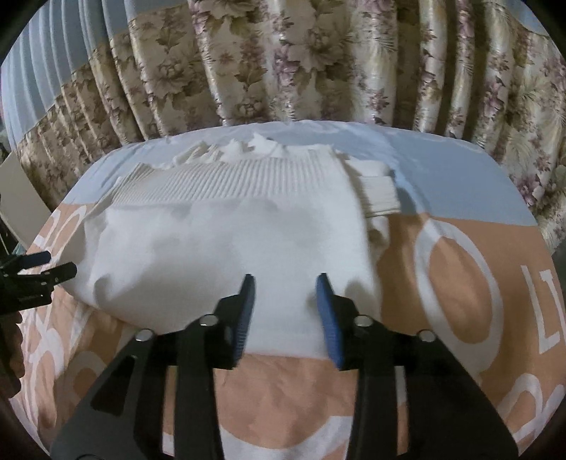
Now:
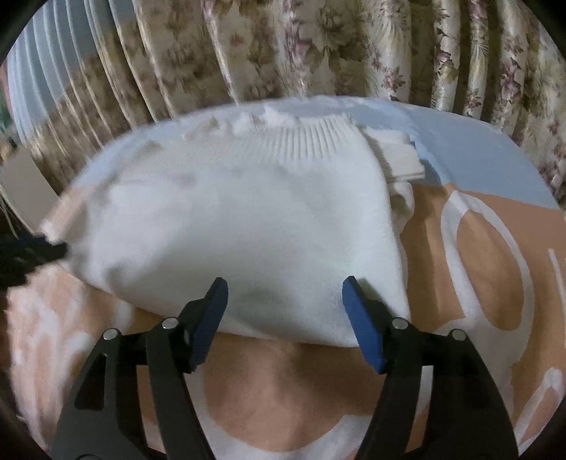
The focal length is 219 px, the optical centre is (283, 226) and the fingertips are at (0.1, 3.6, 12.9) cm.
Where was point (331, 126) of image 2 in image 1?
[316, 157]
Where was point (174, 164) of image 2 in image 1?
[168, 190]
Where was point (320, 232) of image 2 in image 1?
[305, 263]
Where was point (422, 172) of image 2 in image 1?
[397, 207]
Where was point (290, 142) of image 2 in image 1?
[278, 173]
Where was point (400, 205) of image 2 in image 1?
[377, 238]
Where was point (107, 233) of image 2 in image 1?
[104, 254]
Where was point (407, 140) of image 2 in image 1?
[387, 171]
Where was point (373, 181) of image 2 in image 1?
[352, 214]
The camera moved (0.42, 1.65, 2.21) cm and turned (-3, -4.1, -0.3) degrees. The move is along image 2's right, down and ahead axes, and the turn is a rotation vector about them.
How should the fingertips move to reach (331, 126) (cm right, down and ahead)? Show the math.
Same point in image 1: (316, 157)
Lens distortion: too large to triangulate
Estimated depth ≈ 23.1 cm
Right of the camera ≈ 5.6 cm
Down from the camera ≈ -11.6 cm
From the fingertips = (right, down, depth) − fingertips = (5.6, -11.6, 23.1) − (0.1, 3.6, 12.9) = (5.5, -15.2, 10.2) cm
Between the fingers? no
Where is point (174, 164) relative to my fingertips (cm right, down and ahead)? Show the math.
Same point in image 1: (168, 190)
Lens distortion: too large to triangulate
Estimated depth ≈ 24.5 cm
Right of the camera ≈ -13.7 cm
Down from the camera ≈ -7.8 cm
From the fingertips = (right, down, depth) − fingertips = (-13.7, -7.8, 24.5) − (0.1, 3.6, 12.9) = (-13.8, -11.4, 11.6) cm
Between the fingers? no
